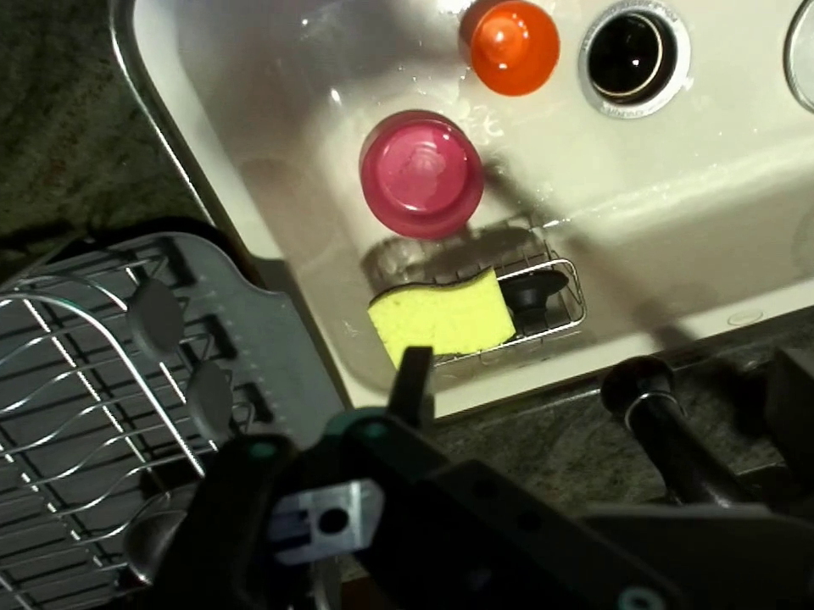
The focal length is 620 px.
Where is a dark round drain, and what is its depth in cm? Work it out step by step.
Location: (633, 49)
Edges: (592, 43), (669, 75)
Apparent size = √((669 - 592)² + (75 - 43)²) = 83 px
Actual size ≈ 8.5 cm
Distance from the camera = focal length · actual size / apparent size = 620 · 8.5 / 83 = 63.5 cm
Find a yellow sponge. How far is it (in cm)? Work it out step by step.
Location: (453, 316)
Edges: (378, 330), (506, 306)
Apparent size = √((506 - 378)² + (330 - 306)²) = 130 px
Actual size ≈ 11.4 cm
Distance from the camera = focal length · actual size / apparent size = 620 · 11.4 / 130 = 54.4 cm
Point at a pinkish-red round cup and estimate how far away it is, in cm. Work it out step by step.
Location: (422, 179)
Edges: (410, 111), (432, 239)
Apparent size = √((432 - 410)² + (239 - 111)²) = 130 px
Actual size ≈ 12.9 cm
Distance from the camera = focal length · actual size / apparent size = 620 · 12.9 / 130 = 61.5 cm
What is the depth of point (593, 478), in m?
0.566
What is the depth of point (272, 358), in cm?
46.2
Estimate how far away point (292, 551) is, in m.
0.112
